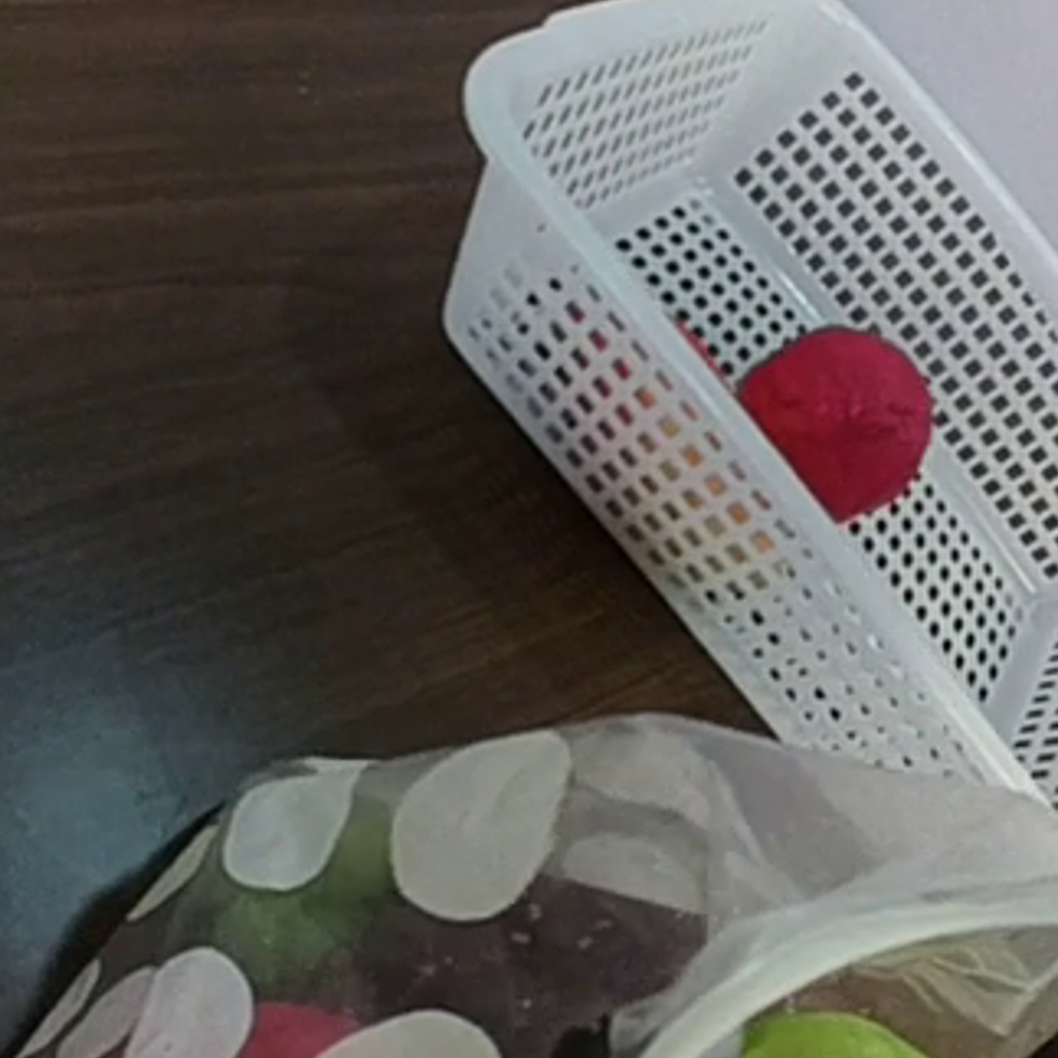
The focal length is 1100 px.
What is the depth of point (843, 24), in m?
0.446
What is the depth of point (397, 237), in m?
0.385
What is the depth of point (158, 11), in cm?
36.5
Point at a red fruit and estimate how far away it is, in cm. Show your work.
Location: (843, 404)
Opposite edges: (794, 342), (909, 485)
Size in the image = √((909 - 794)² + (485 - 342)²) = 184 px
True size ≈ 6.6 cm
Depth = focal length × true size / size in the image = 1100 × 6.6 / 184 = 39.5 cm
